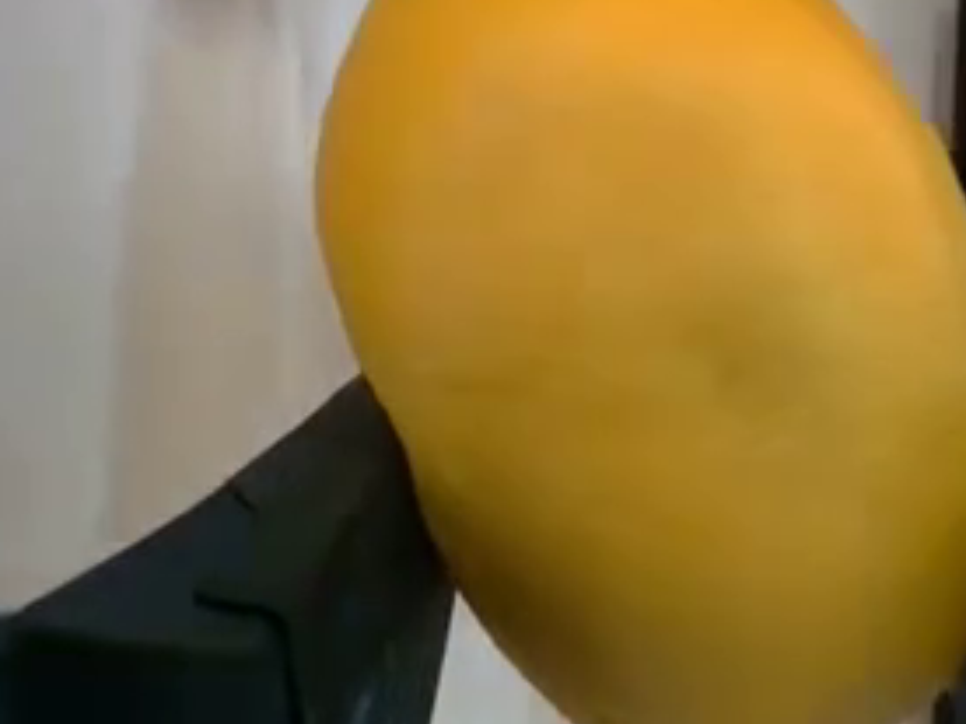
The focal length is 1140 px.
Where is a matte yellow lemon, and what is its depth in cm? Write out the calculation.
Location: (691, 334)
Opposite edges: (399, 433), (953, 180)
Span in the image = sqrt((953 - 399)**2 + (433 - 180)**2) = 609 px
Actual span ~ 4.4 cm
Depth = focal length * actual span / span in the image = 1140 * 4.4 / 609 = 8.2 cm
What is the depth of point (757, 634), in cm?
7.9
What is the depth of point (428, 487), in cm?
8.4
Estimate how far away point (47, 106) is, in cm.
26.1
